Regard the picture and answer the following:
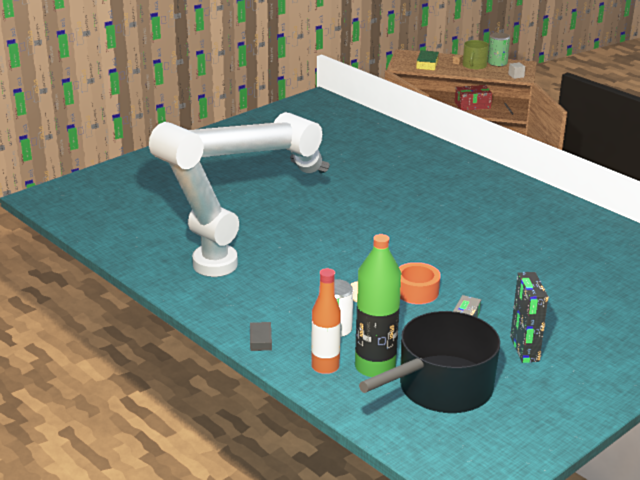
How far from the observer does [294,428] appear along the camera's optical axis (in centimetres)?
363.8

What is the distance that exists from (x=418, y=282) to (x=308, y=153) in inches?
15.79

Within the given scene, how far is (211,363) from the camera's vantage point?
393.0 cm

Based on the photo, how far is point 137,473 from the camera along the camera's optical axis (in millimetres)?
3446

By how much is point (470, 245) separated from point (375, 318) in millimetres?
630

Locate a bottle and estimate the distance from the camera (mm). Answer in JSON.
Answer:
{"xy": [326, 326], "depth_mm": 2342}

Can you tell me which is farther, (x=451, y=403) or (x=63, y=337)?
(x=63, y=337)

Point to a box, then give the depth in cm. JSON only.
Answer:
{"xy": [528, 317], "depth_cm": 238.5}

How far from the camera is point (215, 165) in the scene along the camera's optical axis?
323.8 cm

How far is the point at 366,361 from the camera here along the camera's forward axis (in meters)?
2.378

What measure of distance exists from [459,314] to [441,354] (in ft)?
0.357

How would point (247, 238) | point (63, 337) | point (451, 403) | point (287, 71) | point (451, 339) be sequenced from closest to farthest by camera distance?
1. point (451, 403)
2. point (451, 339)
3. point (247, 238)
4. point (63, 337)
5. point (287, 71)

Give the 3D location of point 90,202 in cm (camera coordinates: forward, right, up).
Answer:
(303.8, -60.9, 10.0)

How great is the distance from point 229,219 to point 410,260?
0.462 meters

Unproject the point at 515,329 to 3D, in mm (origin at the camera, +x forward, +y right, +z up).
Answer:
(2480, 424, -194)

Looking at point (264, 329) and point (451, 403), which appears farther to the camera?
point (264, 329)

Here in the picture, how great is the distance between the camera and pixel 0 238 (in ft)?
15.236

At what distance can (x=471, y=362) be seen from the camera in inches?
95.92

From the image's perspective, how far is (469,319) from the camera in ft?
7.864
